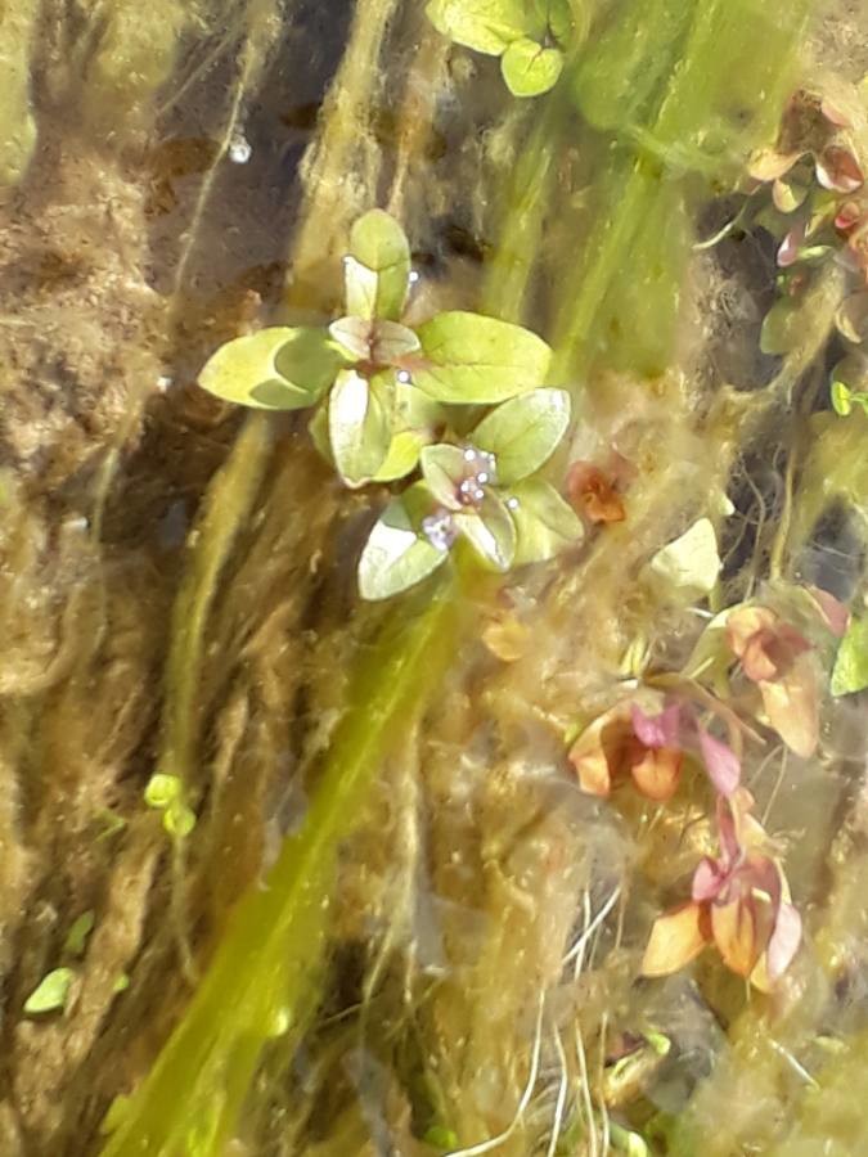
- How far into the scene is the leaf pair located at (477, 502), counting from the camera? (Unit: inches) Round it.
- roughly 7 inches
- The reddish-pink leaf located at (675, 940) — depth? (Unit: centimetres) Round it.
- roughly 18 centimetres
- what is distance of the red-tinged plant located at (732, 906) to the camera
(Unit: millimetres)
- roughly 175 millimetres
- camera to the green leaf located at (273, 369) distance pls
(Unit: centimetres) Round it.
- roughly 17 centimetres
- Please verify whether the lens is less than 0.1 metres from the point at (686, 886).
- no
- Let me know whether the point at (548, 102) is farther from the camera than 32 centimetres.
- no
